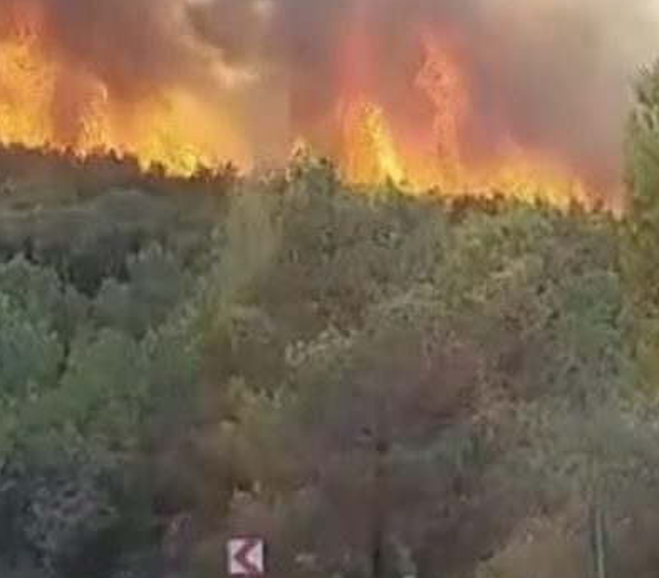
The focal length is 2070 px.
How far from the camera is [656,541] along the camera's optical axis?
29.7 meters

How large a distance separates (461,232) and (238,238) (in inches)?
246

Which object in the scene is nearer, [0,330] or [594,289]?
[594,289]

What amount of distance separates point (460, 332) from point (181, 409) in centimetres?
880

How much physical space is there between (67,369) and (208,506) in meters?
8.74

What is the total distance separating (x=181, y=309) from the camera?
2316 inches

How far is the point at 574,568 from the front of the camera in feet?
108

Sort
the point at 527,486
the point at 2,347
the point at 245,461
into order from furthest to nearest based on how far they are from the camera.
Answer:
1. the point at 2,347
2. the point at 245,461
3. the point at 527,486

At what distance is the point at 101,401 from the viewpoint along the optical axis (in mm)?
55384

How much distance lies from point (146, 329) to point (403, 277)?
553 inches

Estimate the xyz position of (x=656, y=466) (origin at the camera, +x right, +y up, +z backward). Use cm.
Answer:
(449, -244, -2846)

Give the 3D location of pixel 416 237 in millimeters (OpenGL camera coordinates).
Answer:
(2289, 1364, -54435)

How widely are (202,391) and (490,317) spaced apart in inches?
360

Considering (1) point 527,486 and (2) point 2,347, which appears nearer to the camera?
(1) point 527,486

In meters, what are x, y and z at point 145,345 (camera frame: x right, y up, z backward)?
(-5.07, -1.57, -56.98)

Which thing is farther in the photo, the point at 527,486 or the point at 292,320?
the point at 292,320

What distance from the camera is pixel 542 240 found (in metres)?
50.0

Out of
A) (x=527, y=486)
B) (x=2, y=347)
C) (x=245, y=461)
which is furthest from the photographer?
(x=2, y=347)

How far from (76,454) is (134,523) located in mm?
2305

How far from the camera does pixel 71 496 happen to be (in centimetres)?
5250

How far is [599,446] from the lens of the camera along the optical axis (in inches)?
1190

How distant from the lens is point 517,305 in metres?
47.0

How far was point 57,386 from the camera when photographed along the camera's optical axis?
58.2 m
